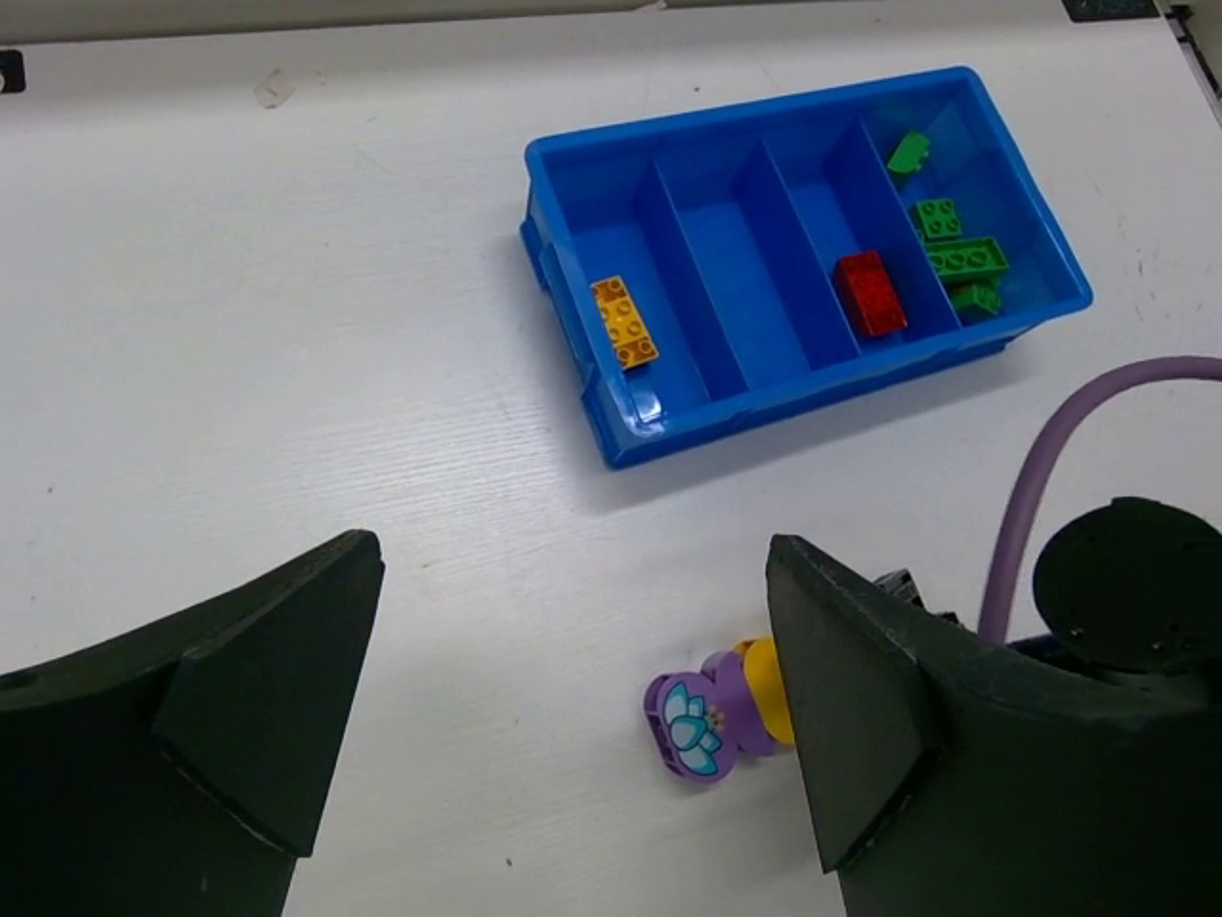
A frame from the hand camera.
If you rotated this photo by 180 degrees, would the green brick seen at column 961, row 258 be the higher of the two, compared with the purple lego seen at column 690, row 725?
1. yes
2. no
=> 2.
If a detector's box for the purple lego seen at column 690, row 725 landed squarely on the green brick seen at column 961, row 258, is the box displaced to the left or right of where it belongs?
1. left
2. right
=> 2.
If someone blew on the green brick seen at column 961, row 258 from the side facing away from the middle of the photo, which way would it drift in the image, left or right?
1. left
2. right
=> 1.
